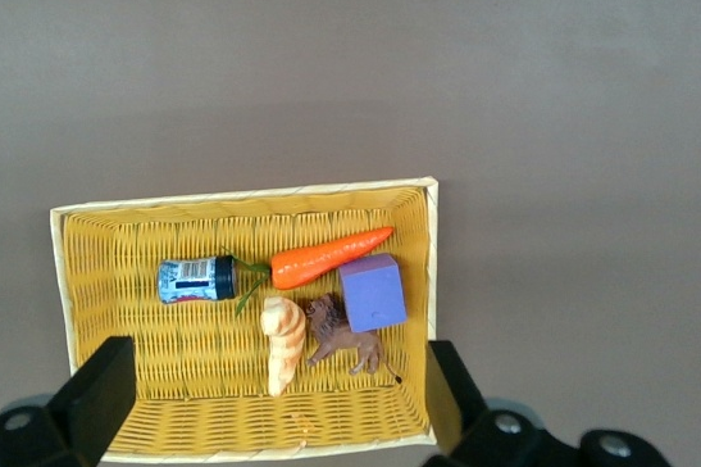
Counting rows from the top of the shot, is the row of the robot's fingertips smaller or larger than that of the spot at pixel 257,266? larger
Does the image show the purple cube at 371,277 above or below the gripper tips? above
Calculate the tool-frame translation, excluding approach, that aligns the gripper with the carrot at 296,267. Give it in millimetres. 9 millimetres to the left, then 88 millimetres down
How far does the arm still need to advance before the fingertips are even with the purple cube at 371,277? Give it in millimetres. approximately 340 millimetres
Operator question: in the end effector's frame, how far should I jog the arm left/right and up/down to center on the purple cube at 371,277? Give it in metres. 0.068 metres to the right, then 0.091 metres down
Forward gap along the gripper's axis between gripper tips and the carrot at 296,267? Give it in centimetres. approximately 36.3 centimetres
